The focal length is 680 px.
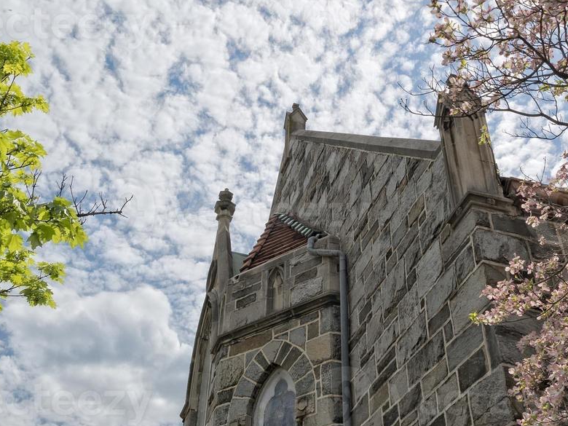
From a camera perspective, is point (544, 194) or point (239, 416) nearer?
point (544, 194)

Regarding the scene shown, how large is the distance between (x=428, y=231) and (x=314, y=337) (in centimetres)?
263

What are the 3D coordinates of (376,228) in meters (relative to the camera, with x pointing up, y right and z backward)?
(-0.21, 1.29, -9.42)

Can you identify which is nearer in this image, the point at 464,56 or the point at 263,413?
the point at 464,56

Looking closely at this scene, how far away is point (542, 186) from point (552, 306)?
1387 millimetres

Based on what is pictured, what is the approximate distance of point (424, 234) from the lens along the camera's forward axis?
25.4 feet

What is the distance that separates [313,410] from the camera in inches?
343

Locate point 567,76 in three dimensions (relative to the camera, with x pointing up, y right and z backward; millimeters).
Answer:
(1030, 2137, -4998)

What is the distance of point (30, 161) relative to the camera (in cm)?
723

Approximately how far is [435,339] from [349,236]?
3775 millimetres

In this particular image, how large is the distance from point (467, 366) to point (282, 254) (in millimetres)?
5197

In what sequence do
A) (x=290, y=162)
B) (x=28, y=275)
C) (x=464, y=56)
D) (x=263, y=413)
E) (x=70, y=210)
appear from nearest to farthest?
(x=464, y=56)
(x=70, y=210)
(x=28, y=275)
(x=263, y=413)
(x=290, y=162)

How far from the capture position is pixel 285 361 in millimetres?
9490

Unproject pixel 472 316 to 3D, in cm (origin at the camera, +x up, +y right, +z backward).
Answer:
(-87, 159, -569)

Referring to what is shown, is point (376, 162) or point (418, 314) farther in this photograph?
point (376, 162)

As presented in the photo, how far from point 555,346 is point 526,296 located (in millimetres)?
548

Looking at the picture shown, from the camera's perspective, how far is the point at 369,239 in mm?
9575

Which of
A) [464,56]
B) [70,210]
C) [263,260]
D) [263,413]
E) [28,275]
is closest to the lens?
[464,56]

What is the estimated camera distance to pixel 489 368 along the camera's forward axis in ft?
18.9

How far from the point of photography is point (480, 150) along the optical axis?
7165 millimetres

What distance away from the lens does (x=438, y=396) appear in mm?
6503

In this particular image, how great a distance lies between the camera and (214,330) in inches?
427

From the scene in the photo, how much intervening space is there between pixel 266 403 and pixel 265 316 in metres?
1.22
